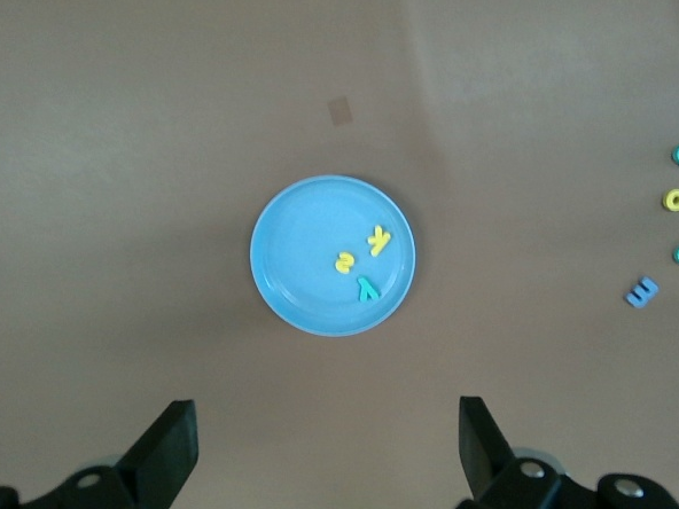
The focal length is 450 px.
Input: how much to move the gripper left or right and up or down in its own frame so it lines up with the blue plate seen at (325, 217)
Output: 30 mm to the left, 55 mm up
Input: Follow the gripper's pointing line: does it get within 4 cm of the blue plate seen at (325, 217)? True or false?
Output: false
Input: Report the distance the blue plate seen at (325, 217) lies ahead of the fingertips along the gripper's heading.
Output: around 384 mm
